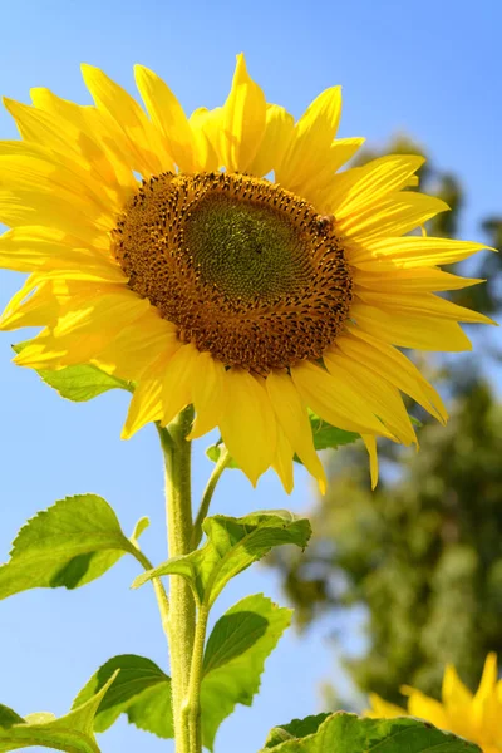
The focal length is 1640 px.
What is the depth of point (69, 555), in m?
0.851
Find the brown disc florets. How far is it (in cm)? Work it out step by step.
Position in the image: (236, 266)
Edge pixels: (128, 206), (341, 324)
Span in the image = sqrt((341 - 128)^2 + (324 - 206)^2) = 244 px
True span ≈ 13.1 cm
Depth = focal length * true span / span in the image = 1640 * 13.1 / 244 = 88.0 cm
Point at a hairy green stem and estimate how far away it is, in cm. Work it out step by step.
Position in the image: (208, 496)
Edge pixels: (192, 549), (225, 447)
Span in the image = sqrt((225 - 192)^2 + (549 - 447)^2) = 107 px
True span ≈ 5.6 cm
Depth = focal length * true span / span in the image = 1640 * 5.6 / 107 = 85.8 cm
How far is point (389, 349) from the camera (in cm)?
86.3
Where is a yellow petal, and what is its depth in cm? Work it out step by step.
Position in the image: (412, 252)
Edge pixels: (350, 256), (485, 247)
Span in the image = sqrt((485 - 350)^2 + (256 - 247)^2) = 135 px
True span ≈ 7.4 cm
Depth = focal length * true span / span in the image = 1640 * 7.4 / 135 = 89.9 cm
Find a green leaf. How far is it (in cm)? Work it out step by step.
Position in the image: (365, 737)
Edge pixels: (270, 734), (478, 749)
Span in the image = sqrt((478 - 270)^2 + (749 - 734)^2) = 209 px
True span ≈ 9.7 cm
Depth = focal length * true span / span in the image = 1640 * 9.7 / 209 = 76.1 cm
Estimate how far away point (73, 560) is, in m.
0.861
